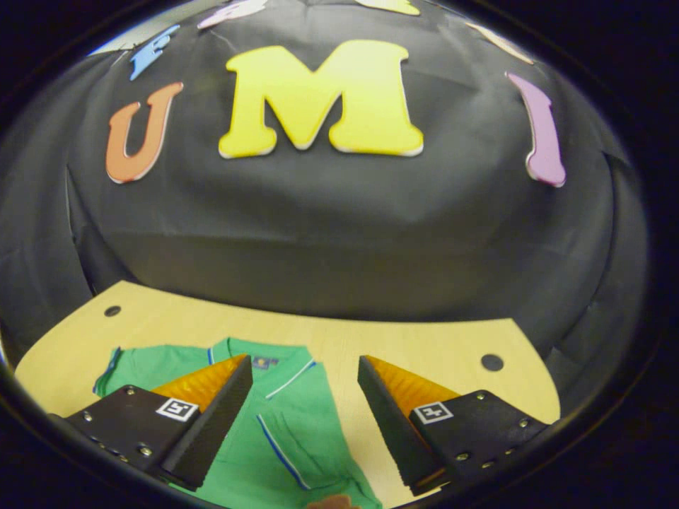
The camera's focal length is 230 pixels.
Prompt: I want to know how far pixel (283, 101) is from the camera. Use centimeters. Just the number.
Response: 29.8

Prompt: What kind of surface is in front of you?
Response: It is a light, wood-toned tabletop with round holes in it.

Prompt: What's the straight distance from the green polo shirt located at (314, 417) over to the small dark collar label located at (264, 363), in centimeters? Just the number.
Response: 14.0

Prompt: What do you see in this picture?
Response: A green shirt with blue and white trim lies partly folded on a table between two gripper fingers, in front of a black backdrop decorated with colourful letters.

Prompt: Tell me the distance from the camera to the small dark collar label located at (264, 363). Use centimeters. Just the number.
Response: 31.5

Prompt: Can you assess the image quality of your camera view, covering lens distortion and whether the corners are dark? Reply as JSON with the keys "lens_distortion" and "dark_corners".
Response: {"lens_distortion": "strong fisheye curvature", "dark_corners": true}

